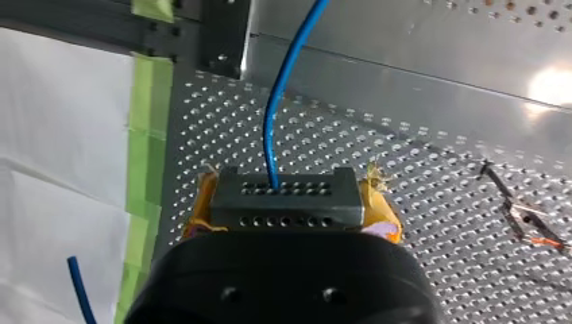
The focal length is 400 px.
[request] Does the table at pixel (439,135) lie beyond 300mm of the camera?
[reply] Yes.
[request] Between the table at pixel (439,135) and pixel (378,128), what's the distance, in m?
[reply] 0.066m.
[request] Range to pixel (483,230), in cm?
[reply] 46.8cm.
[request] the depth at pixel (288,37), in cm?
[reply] 45.1cm.
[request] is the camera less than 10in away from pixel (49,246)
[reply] No.
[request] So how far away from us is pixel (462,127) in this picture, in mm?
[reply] 441mm.
